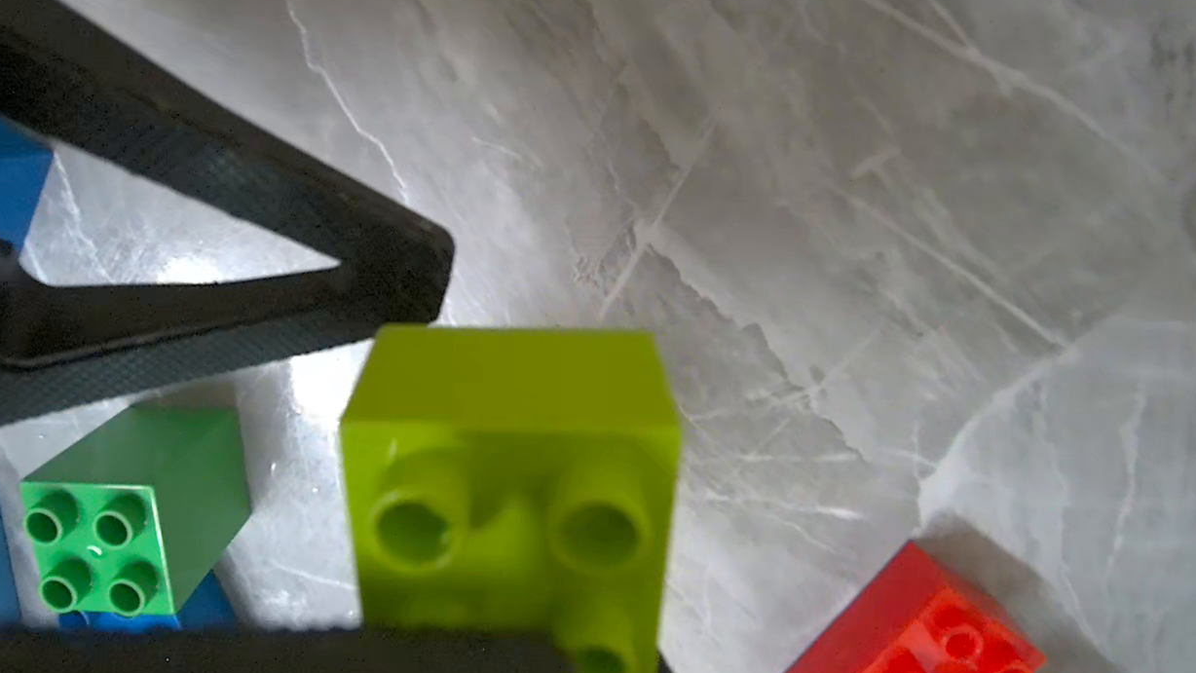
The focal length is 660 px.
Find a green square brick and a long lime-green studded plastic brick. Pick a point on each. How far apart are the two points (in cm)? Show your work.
Green square brick: pixel (134, 501), depth ≈ 14.6 cm
Long lime-green studded plastic brick: pixel (510, 440), depth ≈ 6.1 cm
Offset across the image ≈ 8.8 cm
Depth offset = 14.6 - 6.1 = 8.5 cm
Total distance = √(offset across the image² + depth offset²) = √(8.8² + 8.5²) = 12.2 cm
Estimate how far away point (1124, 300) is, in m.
0.155
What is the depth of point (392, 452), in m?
0.063
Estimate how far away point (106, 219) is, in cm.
16.8
